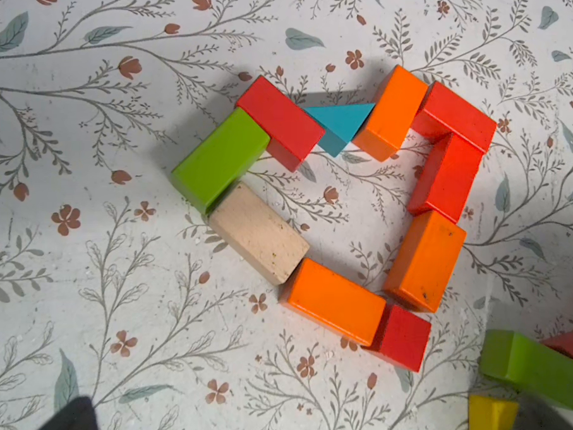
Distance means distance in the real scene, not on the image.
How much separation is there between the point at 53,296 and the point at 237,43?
201 millimetres

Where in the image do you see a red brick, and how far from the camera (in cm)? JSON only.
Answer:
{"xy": [281, 122], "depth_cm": 28.1}

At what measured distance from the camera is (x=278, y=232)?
268 millimetres

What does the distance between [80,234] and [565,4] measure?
0.478 metres

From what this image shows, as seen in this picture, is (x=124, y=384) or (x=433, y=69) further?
(x=433, y=69)

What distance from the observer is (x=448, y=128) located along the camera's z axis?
31.0cm

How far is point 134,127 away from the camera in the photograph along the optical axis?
288 millimetres

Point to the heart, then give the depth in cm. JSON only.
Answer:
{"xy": [333, 298], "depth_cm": 26.7}

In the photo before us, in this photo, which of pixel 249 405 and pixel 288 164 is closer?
pixel 249 405

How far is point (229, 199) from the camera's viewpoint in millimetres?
265

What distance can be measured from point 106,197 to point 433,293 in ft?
0.722

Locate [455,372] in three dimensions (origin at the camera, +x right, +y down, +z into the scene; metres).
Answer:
(0.121, 0.103, 0.307)

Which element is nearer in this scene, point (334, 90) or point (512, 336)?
point (512, 336)

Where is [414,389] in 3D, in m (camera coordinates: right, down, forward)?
(0.089, 0.111, 0.299)

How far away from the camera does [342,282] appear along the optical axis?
0.887 ft

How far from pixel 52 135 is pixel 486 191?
32.1cm

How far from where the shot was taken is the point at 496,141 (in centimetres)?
35.1

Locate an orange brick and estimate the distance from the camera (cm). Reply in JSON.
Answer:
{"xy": [393, 112], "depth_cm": 30.2}

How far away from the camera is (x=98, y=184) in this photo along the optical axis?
0.908 feet

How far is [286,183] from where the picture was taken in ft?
0.999
